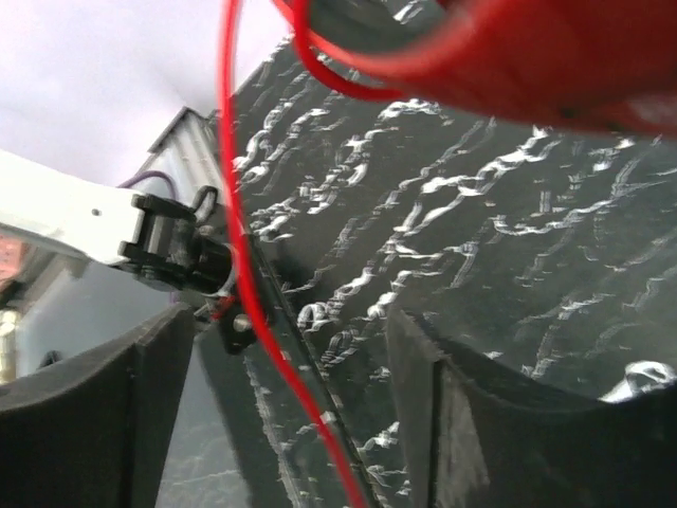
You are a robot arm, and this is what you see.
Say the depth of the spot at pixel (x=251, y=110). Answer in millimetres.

approx. 622 mm

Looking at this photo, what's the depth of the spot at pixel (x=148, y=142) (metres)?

approx. 0.720 m

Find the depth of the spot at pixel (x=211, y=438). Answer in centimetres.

approx. 47.4 cm

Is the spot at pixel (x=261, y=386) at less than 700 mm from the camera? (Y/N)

Y

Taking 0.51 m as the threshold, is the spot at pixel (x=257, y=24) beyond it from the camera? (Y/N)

Y

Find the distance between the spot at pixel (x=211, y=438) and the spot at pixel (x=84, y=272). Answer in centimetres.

approx. 43.8 cm

